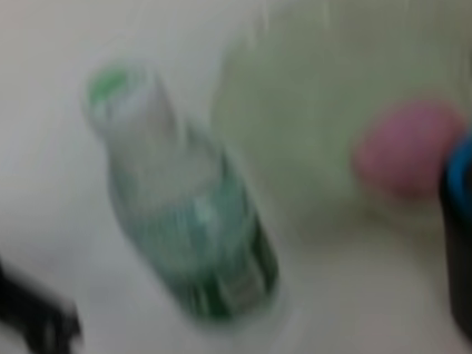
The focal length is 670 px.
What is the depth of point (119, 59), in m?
0.536
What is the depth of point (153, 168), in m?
0.277
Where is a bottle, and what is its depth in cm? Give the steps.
Pixel: (187, 222)
Opposite edges: (120, 226), (229, 160)
Size in pixels = √((229 − 120)² + (226 − 160)²) = 127 px
Real size ≈ 5.7 cm
Distance from the camera = focal length × real size / size in pixels = 670 × 5.7 / 127 = 30.1 cm
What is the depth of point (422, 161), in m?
0.351
